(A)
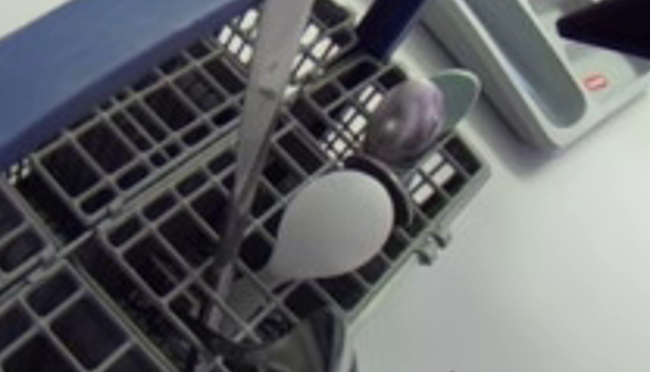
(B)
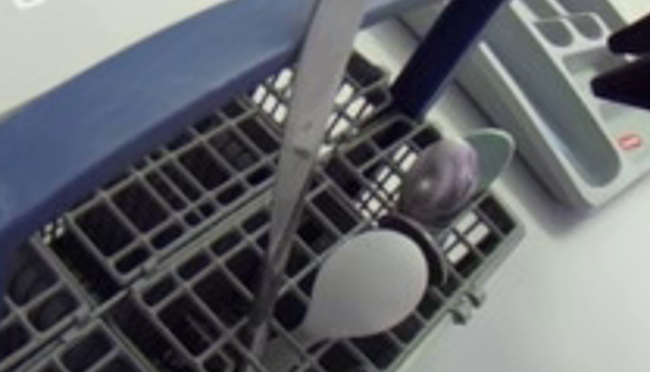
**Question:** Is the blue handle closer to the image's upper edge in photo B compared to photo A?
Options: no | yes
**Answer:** no

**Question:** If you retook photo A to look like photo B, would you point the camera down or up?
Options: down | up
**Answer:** up

